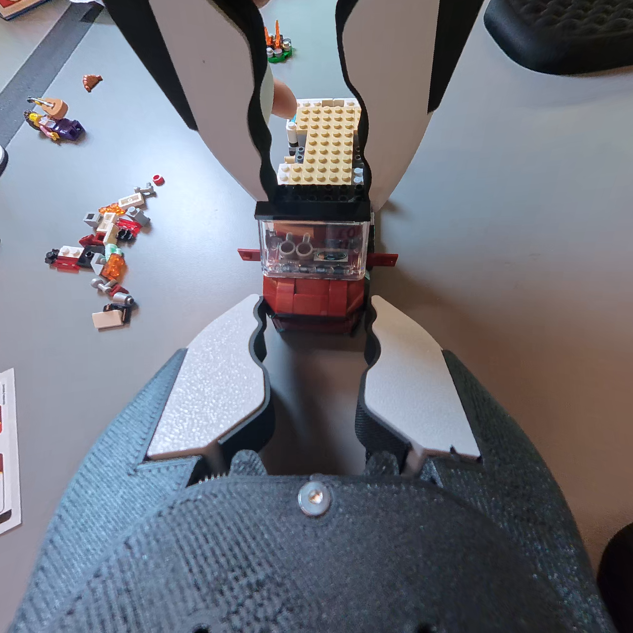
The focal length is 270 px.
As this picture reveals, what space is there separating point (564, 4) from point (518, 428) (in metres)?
0.361

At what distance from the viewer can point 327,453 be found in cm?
13.1

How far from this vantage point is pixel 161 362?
15.3 centimetres

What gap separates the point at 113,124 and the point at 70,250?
137mm

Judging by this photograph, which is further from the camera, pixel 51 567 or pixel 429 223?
pixel 429 223

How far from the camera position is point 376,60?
0.268ft

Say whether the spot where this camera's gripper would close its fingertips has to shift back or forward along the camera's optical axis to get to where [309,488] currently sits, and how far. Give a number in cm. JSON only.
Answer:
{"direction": "back", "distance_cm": 9.2}

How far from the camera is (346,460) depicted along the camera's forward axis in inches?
5.11

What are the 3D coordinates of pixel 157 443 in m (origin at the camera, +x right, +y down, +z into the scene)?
(-0.037, 0.030, 0.062)

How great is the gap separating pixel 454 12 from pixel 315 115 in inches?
5.44

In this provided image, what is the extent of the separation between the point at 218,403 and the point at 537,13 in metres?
0.380

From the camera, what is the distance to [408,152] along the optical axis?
10.8cm

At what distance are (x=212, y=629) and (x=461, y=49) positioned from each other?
14.1 cm

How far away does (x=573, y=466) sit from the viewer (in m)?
0.123

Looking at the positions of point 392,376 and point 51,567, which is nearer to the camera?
point 51,567

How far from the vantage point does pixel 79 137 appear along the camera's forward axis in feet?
0.754

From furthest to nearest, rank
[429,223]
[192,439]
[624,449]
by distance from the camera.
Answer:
[429,223] → [624,449] → [192,439]

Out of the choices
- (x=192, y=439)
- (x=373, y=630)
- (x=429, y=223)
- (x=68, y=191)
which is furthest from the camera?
(x=68, y=191)

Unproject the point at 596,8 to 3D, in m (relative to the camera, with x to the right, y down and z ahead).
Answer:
(0.227, -0.249, 0.215)

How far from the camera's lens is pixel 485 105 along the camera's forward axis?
21.3 centimetres

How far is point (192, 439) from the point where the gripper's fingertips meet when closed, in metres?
0.094

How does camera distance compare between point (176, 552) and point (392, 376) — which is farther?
point (392, 376)

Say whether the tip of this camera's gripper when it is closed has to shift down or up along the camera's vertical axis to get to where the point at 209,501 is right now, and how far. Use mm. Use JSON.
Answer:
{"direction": "down", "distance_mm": 43}

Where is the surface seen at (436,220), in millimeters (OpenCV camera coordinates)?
(80, -64, 177)

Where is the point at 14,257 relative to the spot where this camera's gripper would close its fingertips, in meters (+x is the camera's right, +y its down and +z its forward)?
(-0.211, -0.032, 0.042)

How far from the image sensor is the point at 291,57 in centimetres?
25.4

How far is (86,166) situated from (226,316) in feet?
0.725
